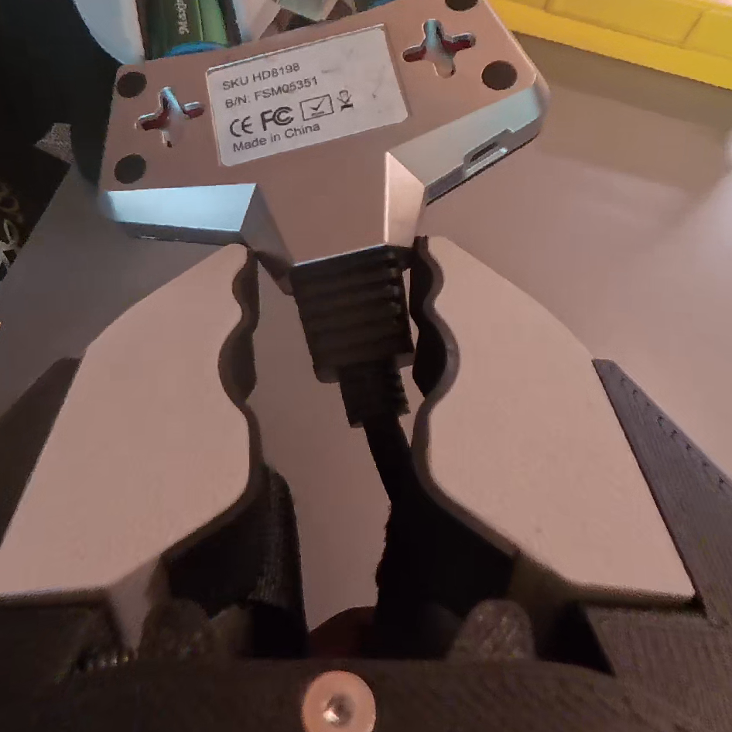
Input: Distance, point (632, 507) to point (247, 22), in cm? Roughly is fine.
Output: 14 cm.
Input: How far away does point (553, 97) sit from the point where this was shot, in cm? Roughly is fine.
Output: 33 cm.
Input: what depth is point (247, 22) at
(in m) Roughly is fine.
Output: 0.14 m.
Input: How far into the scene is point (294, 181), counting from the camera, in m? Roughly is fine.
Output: 0.12 m.
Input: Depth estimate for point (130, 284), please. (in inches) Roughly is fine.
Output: 9 in.
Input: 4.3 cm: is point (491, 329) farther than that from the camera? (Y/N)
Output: Y.
